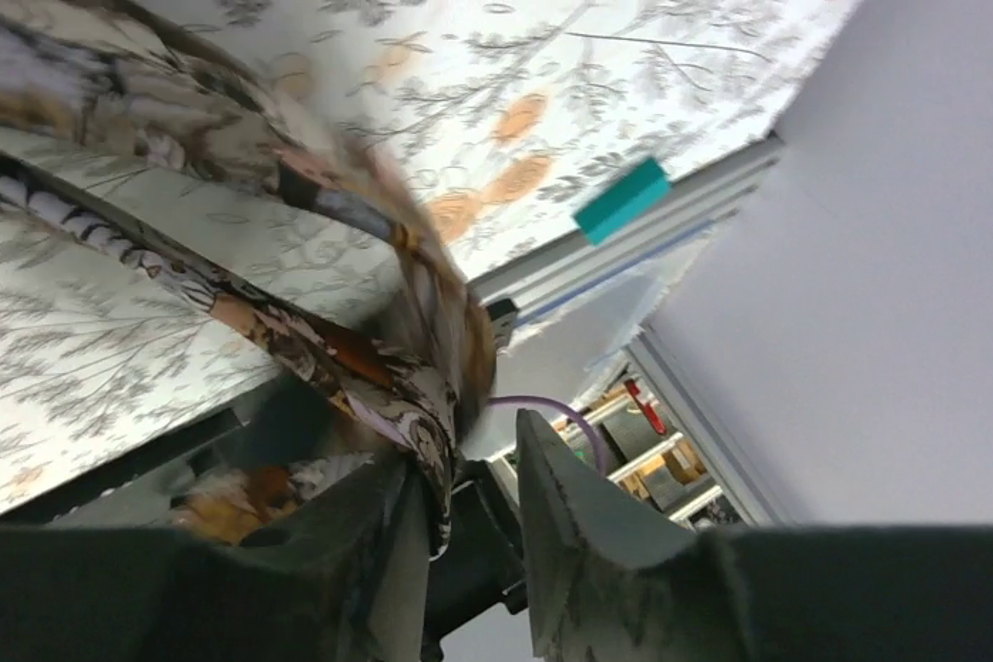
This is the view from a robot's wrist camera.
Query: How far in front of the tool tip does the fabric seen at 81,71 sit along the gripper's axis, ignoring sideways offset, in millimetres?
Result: Looks like 28 mm.
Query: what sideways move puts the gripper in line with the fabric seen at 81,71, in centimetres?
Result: Should be 7.2 cm left.
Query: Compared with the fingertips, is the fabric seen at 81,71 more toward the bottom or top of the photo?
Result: The fabric seen at 81,71 is nearer the top of the photo than the fingertips.
